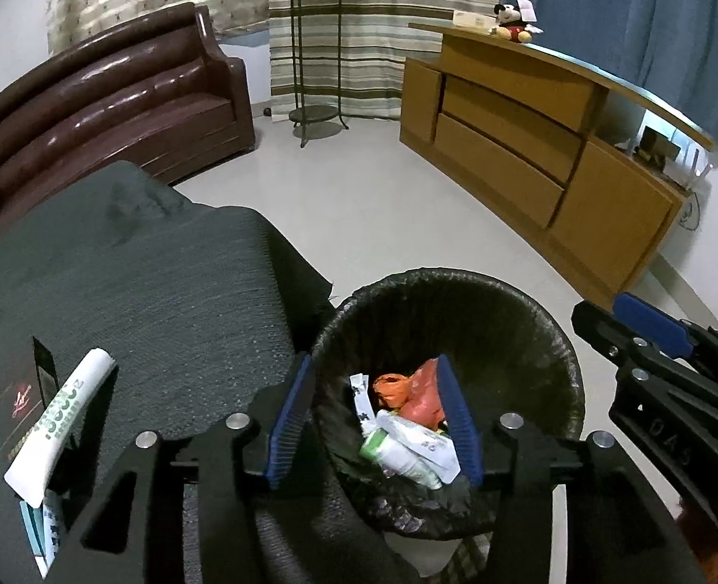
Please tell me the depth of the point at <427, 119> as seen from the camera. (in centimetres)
roughly 125.9 centimetres
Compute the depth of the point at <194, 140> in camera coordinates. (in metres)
roughly 1.278 metres
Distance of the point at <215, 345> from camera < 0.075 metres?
no
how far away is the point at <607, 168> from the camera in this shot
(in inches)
roughly 24.3 inches
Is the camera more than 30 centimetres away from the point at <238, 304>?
no
